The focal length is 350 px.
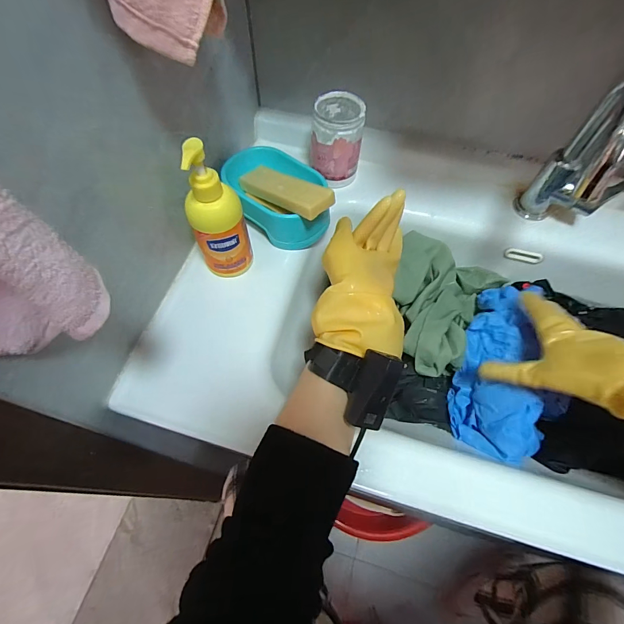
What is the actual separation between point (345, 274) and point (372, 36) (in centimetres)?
34.1

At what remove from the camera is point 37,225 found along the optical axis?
0.570ft

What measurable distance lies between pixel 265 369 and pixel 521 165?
494 mm

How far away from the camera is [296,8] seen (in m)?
0.462

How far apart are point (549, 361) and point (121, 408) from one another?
462mm

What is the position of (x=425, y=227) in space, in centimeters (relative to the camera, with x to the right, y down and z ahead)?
(17.5, -13.0, 54.6)

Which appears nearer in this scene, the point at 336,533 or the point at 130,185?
the point at 130,185

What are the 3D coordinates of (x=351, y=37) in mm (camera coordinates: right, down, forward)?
(52, -366, 470)

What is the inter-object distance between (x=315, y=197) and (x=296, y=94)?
0.223 metres

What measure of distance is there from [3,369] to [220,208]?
0.235 metres

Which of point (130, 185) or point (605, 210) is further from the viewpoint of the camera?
point (605, 210)

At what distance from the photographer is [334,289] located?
1.178 feet

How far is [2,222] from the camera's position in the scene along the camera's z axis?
15.5cm

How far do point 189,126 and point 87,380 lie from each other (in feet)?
1.006

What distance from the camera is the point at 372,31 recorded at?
0.461 metres

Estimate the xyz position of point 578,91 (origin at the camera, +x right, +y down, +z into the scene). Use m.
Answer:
(0.348, -0.288, 0.462)

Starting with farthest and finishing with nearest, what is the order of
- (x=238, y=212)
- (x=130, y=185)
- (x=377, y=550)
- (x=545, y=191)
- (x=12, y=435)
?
(x=377, y=550) > (x=545, y=191) > (x=238, y=212) > (x=130, y=185) > (x=12, y=435)

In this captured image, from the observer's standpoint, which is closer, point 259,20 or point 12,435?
point 12,435

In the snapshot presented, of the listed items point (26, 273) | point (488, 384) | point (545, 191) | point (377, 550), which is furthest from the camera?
point (377, 550)

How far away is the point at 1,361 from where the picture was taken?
0.857ft

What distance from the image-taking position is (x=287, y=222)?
0.479 m

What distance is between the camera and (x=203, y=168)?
1.170ft

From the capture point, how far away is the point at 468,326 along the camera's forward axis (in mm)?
486
